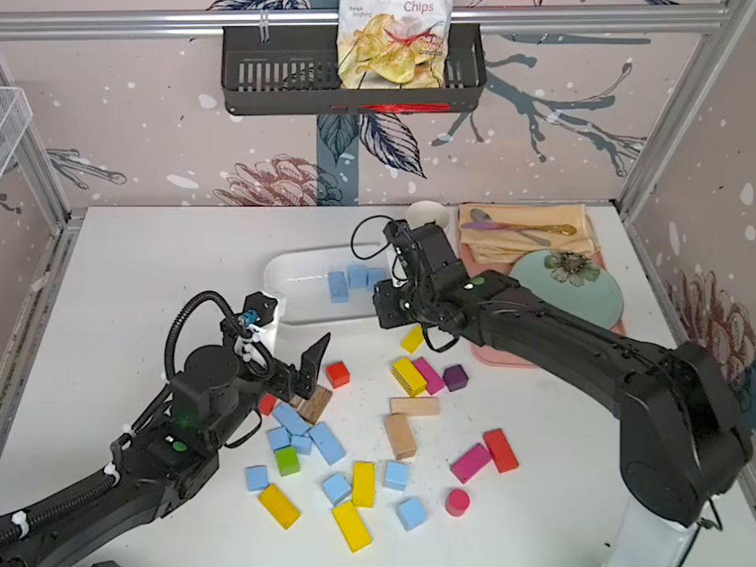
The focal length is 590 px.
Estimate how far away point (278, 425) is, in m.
0.93
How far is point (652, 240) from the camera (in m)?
1.19
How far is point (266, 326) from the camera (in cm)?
67.7
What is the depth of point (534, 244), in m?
1.15
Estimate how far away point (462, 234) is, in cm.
115.4
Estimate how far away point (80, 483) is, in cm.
53.7
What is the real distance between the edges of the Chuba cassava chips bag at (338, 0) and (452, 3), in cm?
16.6
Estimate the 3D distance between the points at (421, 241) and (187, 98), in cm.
58.2
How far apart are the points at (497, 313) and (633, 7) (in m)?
0.64
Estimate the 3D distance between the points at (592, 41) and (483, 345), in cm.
63.7
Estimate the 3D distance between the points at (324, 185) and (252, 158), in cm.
15.9
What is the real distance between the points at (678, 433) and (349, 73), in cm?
64.3
